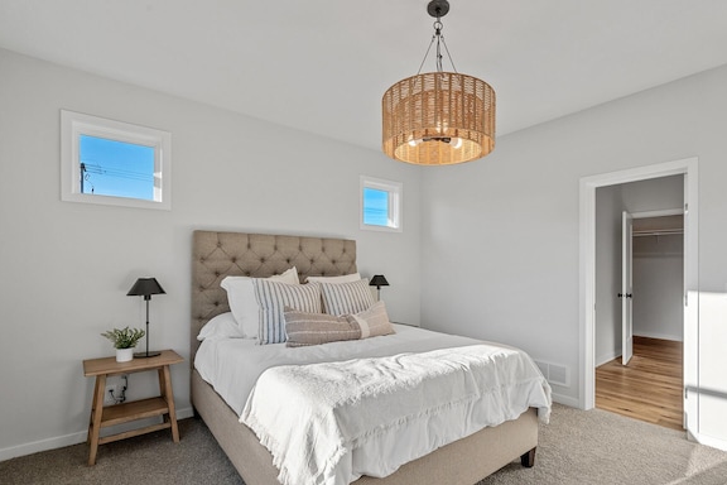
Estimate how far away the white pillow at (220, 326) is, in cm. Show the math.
Edge pixels: (196, 338), (243, 334)
Real span ≈ 35.5 cm
Span in the image = sqrt((243 - 196)^2 + (338 - 334)^2) = 47 px
Focal length ≈ 370 px
Depth = focal length * real span / span in the image = 370 * 35.5 / 47 = 279.5 cm
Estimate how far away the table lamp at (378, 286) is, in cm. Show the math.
Edge pixels: (370, 279), (380, 299)
Real span ≈ 24.9 cm
Span in the image = sqrt((380 - 370)^2 + (299 - 279)^2) = 22 px
Depth = focal length * real span / span in the image = 370 * 24.9 / 22 = 418.8 cm
